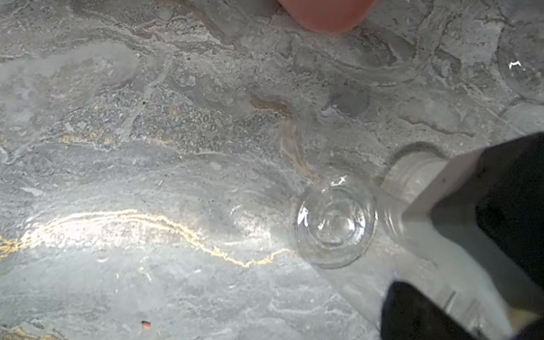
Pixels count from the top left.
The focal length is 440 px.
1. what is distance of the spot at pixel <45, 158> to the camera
approximately 0.227 m
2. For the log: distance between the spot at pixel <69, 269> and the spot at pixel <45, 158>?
approximately 0.062 m
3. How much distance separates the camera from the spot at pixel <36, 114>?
approximately 0.219 m
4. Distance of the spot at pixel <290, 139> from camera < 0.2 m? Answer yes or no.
no
